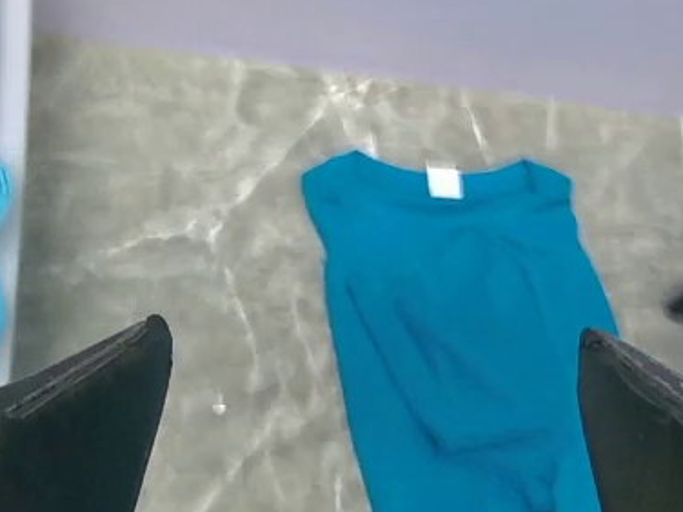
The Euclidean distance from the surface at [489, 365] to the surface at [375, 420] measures 4 in.
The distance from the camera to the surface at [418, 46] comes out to 22 in.
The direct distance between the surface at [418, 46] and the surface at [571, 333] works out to 10 in.
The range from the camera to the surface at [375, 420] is 18 in.
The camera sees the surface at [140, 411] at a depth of 5 in.
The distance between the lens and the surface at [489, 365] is 19 in.
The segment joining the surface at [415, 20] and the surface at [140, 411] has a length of 18 in.
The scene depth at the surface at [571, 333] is 20 in.
